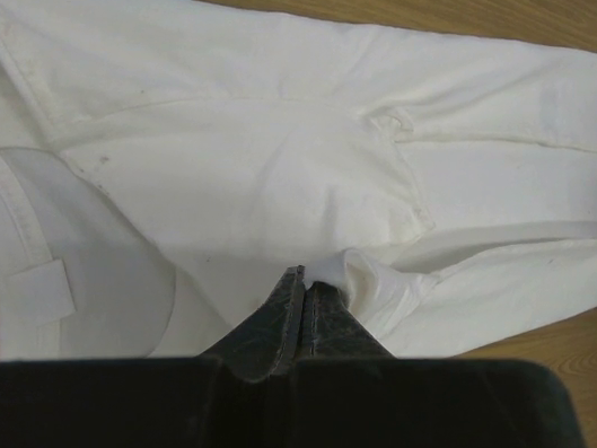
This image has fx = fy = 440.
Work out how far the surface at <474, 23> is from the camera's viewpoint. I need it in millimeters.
378
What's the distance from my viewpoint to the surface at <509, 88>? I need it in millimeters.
389
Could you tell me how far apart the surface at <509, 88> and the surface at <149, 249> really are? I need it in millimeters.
335
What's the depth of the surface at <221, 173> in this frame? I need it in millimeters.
283
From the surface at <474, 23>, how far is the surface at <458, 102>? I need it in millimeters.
79
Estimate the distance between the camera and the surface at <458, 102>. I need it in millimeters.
362
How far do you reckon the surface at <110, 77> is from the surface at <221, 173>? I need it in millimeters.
81
